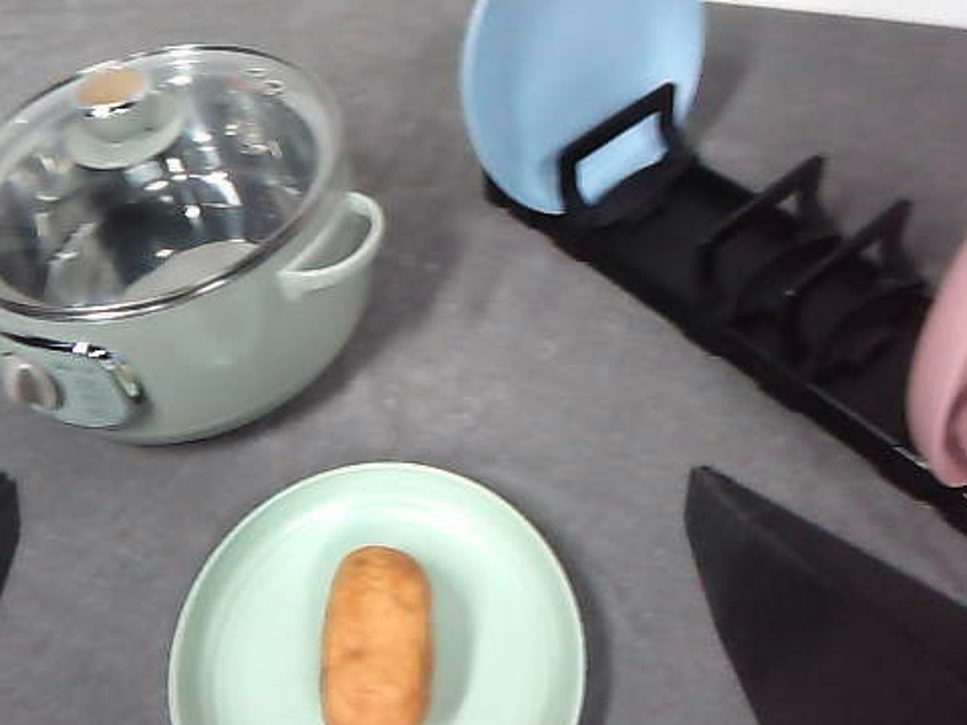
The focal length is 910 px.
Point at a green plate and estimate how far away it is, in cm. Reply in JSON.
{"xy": [244, 657], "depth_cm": 46.5}
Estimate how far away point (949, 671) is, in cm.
7.7
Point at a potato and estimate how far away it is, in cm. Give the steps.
Location: (375, 643)
Edge pixels: (321, 646), (432, 646)
Span in pixels = 432 - 321 = 111 px
Actual span ≈ 5.1 cm
Distance = focal length * actual span / span in pixels = 910 * 5.1 / 111 = 41.8 cm
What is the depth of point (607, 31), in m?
0.627
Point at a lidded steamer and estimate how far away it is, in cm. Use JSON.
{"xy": [176, 329], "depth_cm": 47.5}
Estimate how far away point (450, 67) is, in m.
0.803
